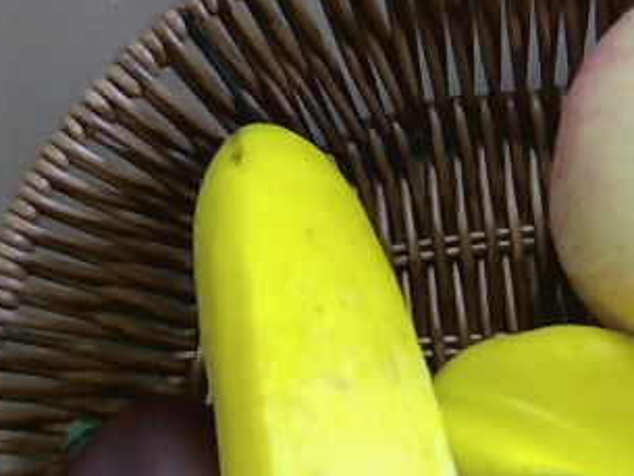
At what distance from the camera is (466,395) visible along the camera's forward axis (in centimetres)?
17.2

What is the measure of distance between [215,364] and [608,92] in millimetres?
83

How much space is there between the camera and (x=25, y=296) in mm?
200

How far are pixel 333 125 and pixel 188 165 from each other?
0.035m

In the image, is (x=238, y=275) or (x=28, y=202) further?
(x=28, y=202)

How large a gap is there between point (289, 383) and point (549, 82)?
0.349 feet

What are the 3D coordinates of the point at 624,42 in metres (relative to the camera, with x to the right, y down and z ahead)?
(0.054, -0.034, 0.173)

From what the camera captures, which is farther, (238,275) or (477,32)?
(477,32)

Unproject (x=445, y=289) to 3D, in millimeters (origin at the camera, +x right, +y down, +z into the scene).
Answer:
(29, 12, 221)

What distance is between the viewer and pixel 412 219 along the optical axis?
0.224m

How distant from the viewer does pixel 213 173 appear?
0.190 metres

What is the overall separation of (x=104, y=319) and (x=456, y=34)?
0.101 m

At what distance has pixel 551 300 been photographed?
0.219m

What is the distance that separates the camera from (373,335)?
0.158 metres

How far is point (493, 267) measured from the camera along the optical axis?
221 millimetres

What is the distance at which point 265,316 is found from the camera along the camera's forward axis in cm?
16.1

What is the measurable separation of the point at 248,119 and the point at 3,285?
0.064 metres

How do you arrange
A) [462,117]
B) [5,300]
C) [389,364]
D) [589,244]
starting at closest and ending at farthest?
[389,364], [589,244], [5,300], [462,117]

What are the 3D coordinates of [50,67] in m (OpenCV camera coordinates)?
(-0.070, -0.045, 0.253)

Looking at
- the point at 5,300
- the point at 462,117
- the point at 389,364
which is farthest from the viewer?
the point at 462,117

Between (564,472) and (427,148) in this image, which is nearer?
(564,472)

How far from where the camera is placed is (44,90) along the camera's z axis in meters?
0.252
